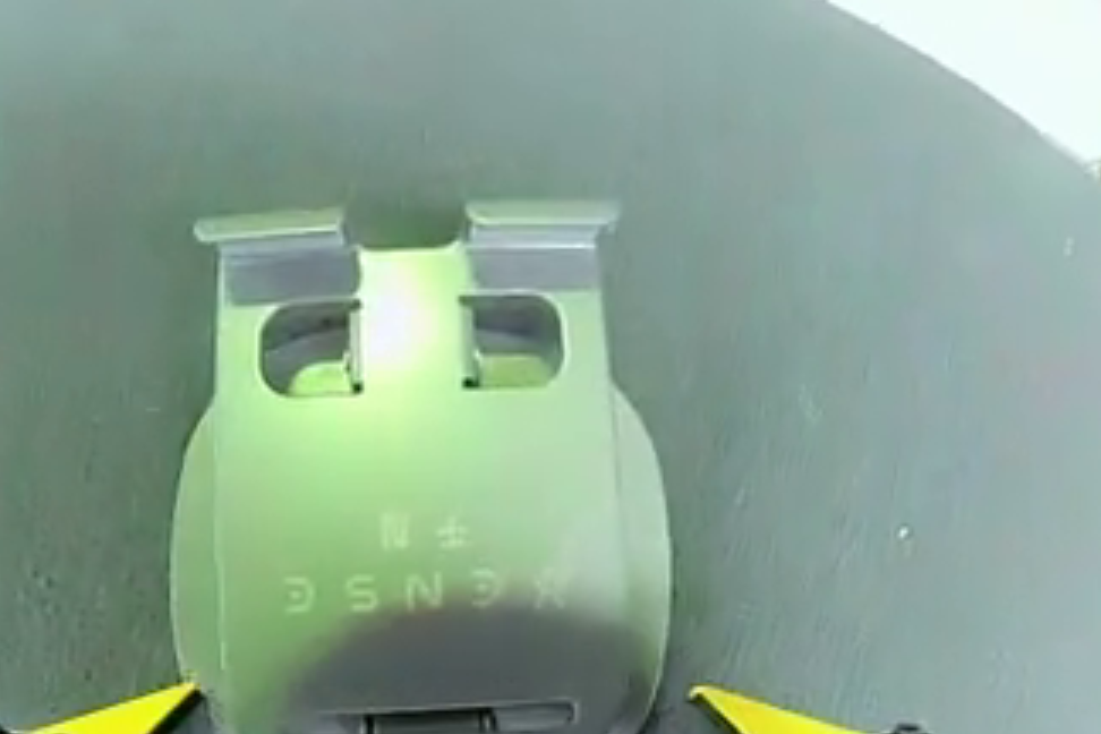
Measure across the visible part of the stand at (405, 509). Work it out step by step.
Real size ~ 8.3 cm
Edge pixels: (178, 509), (664, 509)
Size in the image = 664 - 178 = 486 px
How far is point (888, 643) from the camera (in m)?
0.117
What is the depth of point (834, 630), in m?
0.117
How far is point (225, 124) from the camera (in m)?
0.125
